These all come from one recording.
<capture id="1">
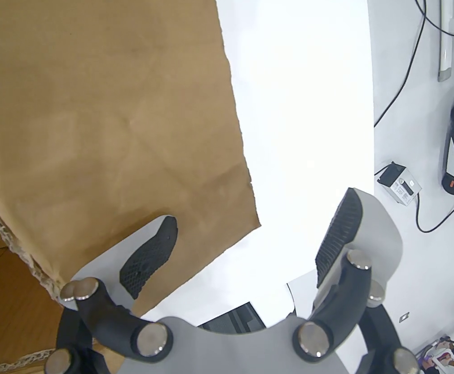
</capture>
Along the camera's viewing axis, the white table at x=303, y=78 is 9.4 inches out.
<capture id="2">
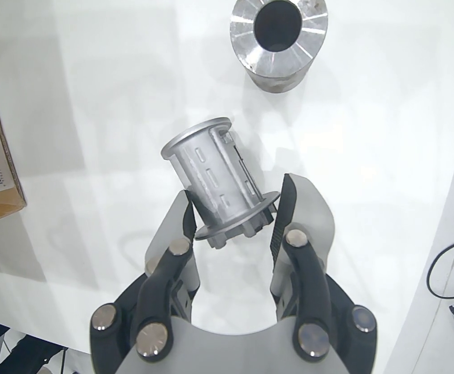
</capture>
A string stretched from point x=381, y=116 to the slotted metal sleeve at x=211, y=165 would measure 4.3 inches.
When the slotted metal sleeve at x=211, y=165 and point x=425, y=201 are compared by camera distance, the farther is point x=425, y=201.
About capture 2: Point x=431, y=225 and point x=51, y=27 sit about 12.1 inches from each other.
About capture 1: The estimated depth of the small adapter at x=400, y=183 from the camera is 38.3 inches.
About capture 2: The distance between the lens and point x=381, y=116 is 4.9 inches.
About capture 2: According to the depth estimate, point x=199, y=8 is 5.1 inches from the camera.
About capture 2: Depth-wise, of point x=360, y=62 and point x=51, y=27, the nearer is point x=360, y=62.
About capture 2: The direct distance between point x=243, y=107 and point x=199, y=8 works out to 2.6 inches.
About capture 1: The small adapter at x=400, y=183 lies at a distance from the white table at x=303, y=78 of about 41.5 inches.
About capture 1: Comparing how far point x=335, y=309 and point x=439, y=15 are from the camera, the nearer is point x=335, y=309.
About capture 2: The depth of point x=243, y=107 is 5.6 inches.
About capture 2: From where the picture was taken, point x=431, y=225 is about 5.3 inches away.
